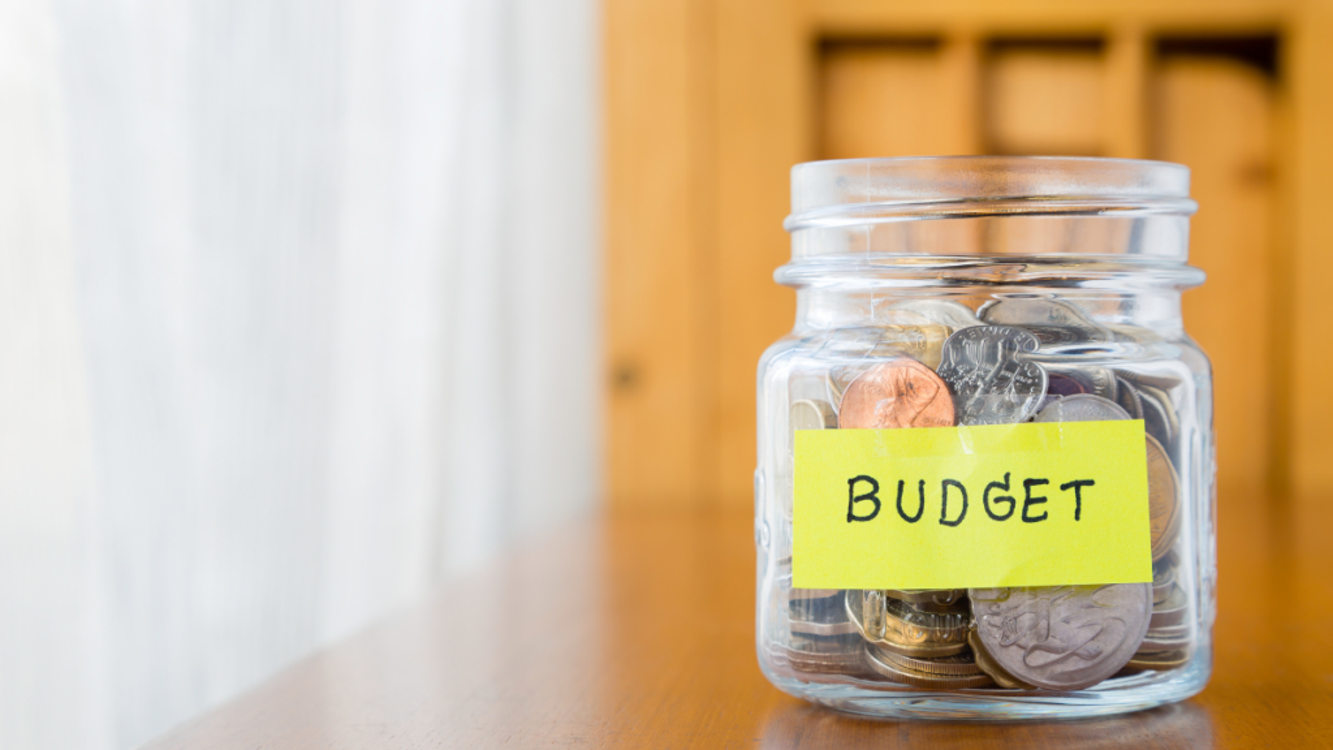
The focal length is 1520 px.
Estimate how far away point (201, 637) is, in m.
0.336
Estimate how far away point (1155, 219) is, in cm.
26.9
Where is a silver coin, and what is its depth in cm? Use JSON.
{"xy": [1062, 630], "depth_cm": 24.7}
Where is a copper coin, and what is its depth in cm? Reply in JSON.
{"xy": [1161, 499], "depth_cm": 26.2}
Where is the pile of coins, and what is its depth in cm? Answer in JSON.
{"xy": [995, 391], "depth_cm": 25.0}
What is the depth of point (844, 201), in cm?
26.9
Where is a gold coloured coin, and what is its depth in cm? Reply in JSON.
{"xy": [923, 677], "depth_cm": 24.9}
